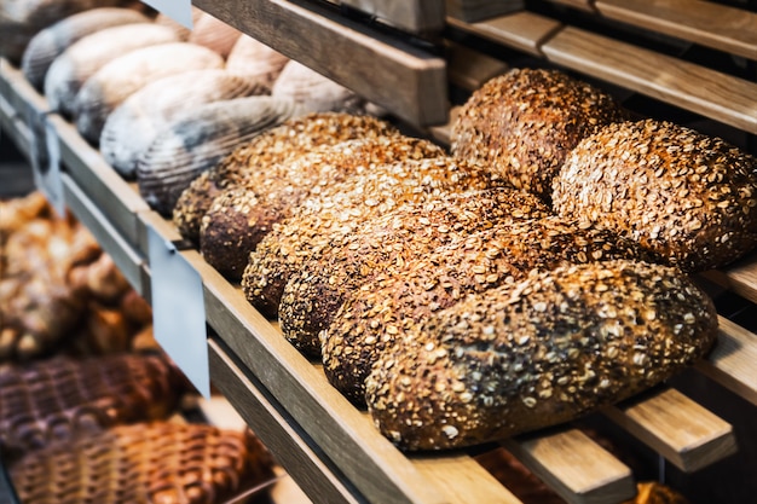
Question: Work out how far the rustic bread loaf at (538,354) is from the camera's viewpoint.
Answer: Approximately 910 mm

